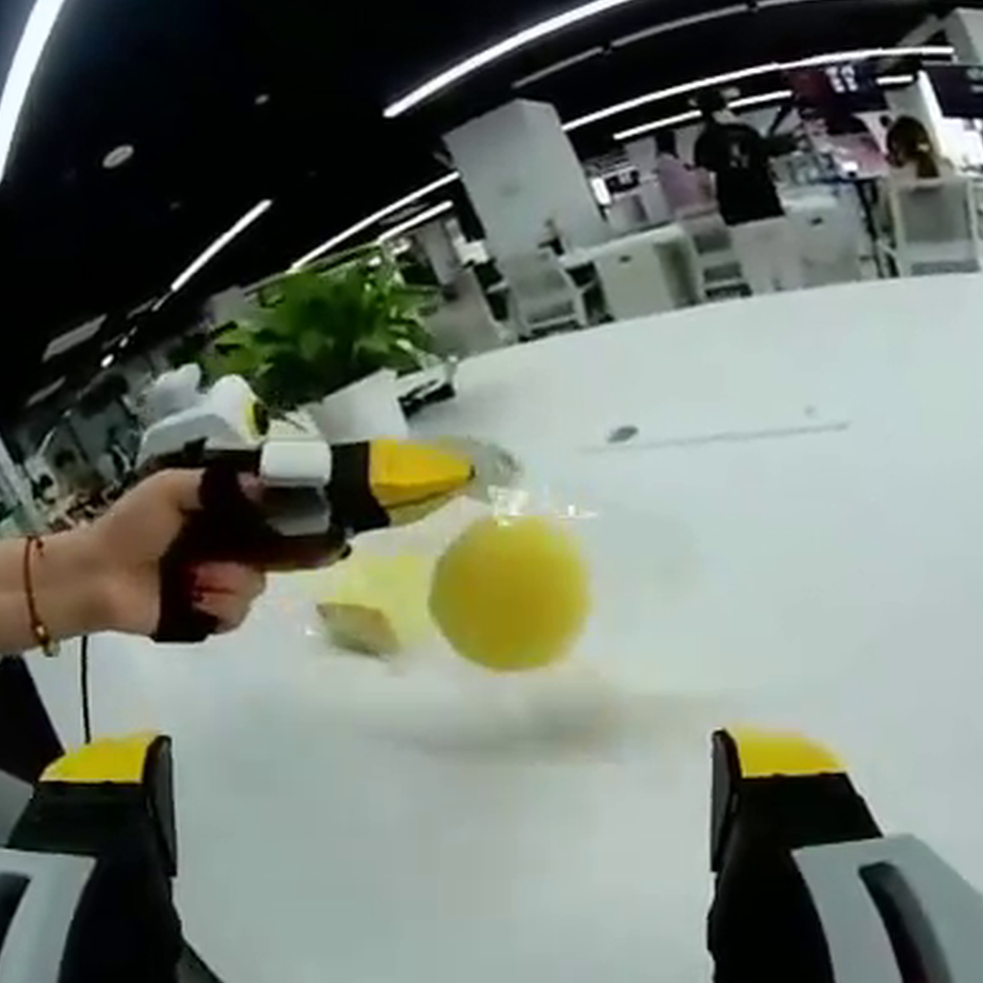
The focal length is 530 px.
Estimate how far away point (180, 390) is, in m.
0.28
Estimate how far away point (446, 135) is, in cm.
461.1
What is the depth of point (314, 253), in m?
4.94
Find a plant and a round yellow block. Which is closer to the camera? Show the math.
Plant: pixel (339, 324), depth: about 76.6 cm
Round yellow block: pixel (514, 577), depth: about 24.0 cm
Compare the depths: 24.0 < 76.6
Closer to the camera: round yellow block
